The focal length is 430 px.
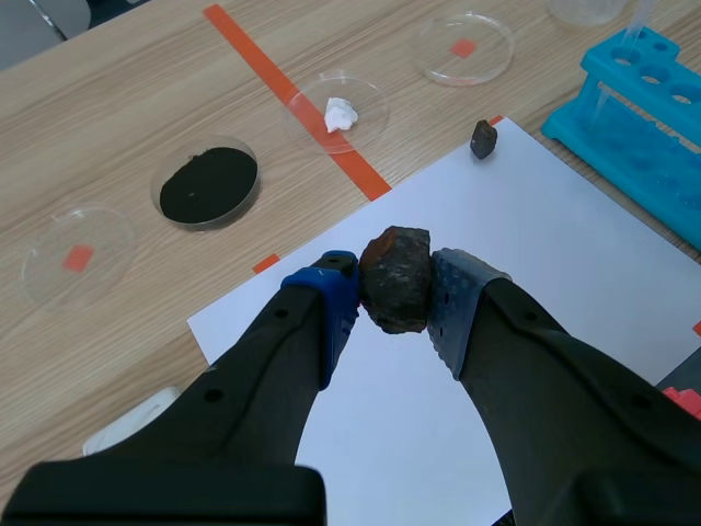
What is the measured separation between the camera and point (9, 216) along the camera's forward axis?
36.2 centimetres

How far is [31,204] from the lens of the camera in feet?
1.198

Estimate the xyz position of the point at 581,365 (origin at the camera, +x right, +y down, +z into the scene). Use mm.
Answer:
(43, 18, 81)

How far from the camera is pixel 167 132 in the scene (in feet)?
1.273

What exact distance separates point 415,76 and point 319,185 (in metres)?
0.144

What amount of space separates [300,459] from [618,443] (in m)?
0.213

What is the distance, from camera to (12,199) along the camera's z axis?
370 millimetres

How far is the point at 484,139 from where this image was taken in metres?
0.324

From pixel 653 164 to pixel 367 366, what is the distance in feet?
0.793

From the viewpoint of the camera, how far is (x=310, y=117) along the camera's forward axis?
14.84 inches

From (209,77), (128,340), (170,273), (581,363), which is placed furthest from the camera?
(209,77)

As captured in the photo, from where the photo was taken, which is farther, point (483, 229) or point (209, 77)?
point (209, 77)

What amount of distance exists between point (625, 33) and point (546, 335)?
0.288m

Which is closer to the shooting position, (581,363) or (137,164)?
(581,363)

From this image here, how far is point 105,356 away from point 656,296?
1.207ft

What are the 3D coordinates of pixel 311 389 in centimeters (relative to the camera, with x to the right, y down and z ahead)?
(-1.1, 3.2, 11.5)

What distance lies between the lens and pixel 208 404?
0.074 m

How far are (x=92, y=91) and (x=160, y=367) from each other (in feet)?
1.017

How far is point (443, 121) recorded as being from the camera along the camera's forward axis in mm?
359

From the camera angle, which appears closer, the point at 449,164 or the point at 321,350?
the point at 321,350

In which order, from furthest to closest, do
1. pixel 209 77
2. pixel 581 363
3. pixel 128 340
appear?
pixel 209 77 → pixel 128 340 → pixel 581 363

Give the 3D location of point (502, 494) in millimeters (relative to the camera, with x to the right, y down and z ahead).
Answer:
(80, 122, 232)

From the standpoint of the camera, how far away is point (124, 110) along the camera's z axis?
408 mm
